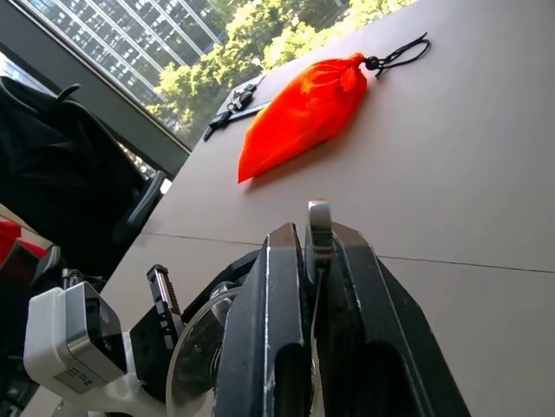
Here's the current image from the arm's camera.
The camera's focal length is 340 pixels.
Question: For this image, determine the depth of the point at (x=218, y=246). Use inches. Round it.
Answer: It's about 17 in away.

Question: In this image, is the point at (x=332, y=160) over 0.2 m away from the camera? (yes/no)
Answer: Yes

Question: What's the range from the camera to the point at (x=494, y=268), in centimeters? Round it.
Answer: About 20 cm from the camera.

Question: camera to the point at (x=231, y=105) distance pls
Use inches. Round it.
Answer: Maybe 28 in.

